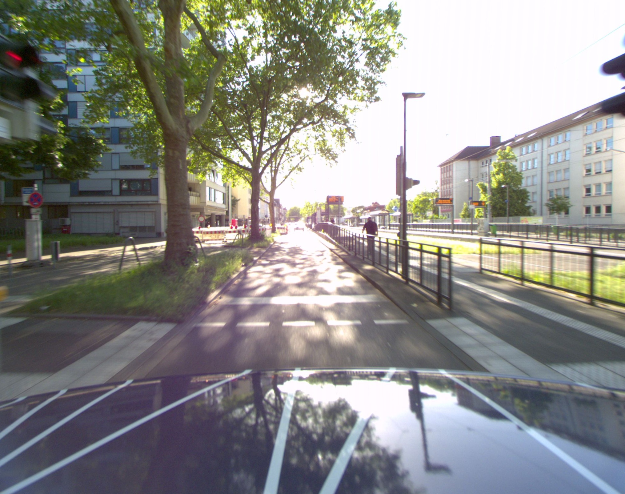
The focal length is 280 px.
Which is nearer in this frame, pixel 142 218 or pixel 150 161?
pixel 150 161

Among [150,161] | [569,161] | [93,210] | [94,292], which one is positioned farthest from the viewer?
[569,161]

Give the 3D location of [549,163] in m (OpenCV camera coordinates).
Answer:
(42.76, -15.19, 52.47)

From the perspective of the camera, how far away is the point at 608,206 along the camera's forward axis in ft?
156

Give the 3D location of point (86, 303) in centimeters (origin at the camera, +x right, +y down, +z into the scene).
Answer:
(-402, 101, 482)

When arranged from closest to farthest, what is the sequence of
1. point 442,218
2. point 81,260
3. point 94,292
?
1. point 94,292
2. point 81,260
3. point 442,218

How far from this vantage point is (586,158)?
46031 millimetres

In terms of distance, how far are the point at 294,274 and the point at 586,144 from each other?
60.0 metres

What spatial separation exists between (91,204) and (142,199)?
17.6ft

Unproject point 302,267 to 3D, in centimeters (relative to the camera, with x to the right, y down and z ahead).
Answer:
(-45, 72, 1031)

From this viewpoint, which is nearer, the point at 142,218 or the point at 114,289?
the point at 114,289

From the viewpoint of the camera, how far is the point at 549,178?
5284 centimetres

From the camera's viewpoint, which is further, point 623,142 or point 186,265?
point 623,142

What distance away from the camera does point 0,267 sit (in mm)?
10174

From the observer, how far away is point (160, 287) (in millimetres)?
6065

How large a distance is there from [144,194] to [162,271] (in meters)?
26.6

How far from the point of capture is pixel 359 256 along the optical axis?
37.0ft

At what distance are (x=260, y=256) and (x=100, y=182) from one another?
2597cm

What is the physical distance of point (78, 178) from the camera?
16.9 meters

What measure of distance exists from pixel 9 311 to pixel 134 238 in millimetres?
26353

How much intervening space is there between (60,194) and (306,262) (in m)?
31.6

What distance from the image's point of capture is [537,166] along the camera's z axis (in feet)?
181

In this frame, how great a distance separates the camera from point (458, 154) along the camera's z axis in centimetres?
7194
